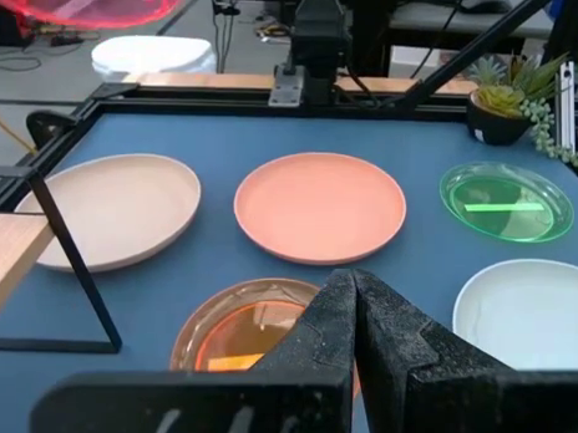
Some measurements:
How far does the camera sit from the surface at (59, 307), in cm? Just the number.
39.3

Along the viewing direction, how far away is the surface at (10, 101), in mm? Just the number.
3000

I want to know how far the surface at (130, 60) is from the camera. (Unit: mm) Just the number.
1565

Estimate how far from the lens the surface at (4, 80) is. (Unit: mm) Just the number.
3291

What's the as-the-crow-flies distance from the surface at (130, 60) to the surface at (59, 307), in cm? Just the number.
140.2

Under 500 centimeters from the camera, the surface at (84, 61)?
yes

